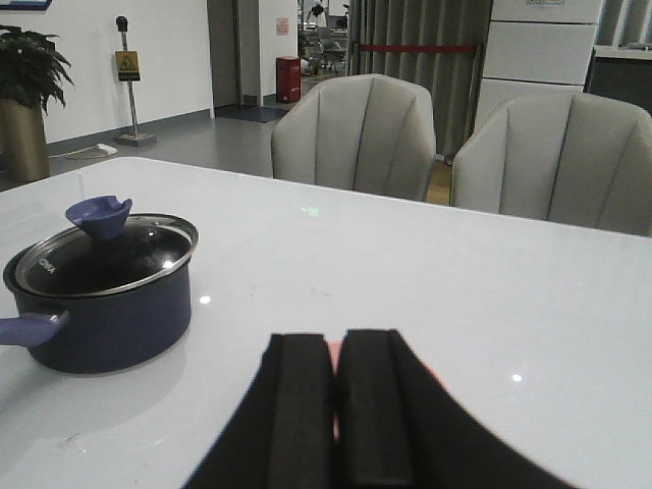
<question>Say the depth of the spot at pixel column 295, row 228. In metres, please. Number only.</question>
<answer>0.81</answer>
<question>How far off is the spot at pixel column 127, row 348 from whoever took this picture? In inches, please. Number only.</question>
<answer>18</answer>
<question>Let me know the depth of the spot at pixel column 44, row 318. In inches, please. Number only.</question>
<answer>17</answer>
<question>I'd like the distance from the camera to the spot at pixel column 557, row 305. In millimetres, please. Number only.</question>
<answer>616</answer>
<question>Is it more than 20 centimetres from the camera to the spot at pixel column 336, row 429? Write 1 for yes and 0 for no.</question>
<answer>0</answer>
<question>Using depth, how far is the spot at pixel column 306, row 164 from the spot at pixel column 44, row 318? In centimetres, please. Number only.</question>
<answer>112</answer>
